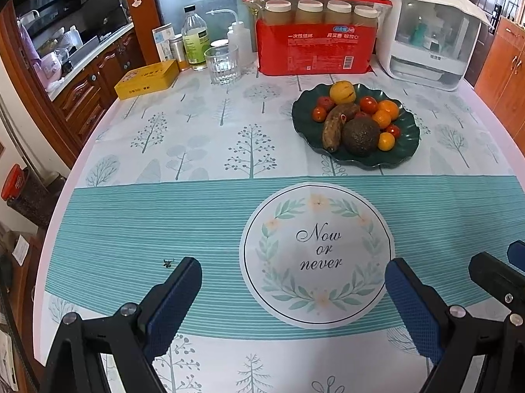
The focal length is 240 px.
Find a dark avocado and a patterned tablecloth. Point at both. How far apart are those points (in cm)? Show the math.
Dark avocado: pixel (360, 136), depth ≈ 34.6 cm
Patterned tablecloth: pixel (215, 223), depth ≈ 32.2 cm
Difference across the image ≈ 24.9 cm
Depth difference = 34.6 - 32.2 = 2.4 cm
Straight-line distance = √(difference across the image² + depth difference²) = √(24.9² + 2.4²) = 25.0 cm
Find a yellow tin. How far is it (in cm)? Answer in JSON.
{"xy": [147, 80], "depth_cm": 50.8}
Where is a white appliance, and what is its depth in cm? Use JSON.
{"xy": [428, 33], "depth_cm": 42.8}
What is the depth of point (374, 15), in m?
0.410
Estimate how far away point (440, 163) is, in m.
0.386
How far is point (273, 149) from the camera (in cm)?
39.9
